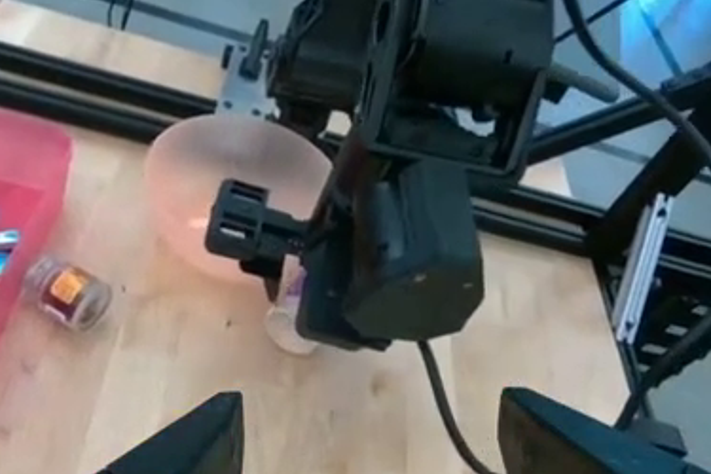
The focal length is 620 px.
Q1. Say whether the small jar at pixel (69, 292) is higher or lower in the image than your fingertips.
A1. Higher.

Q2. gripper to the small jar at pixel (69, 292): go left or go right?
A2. Left.

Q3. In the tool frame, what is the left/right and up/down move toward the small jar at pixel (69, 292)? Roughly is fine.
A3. 7 in left and 3 in down.

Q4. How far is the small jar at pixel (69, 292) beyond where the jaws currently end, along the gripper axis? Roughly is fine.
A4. Approx. 12 in.

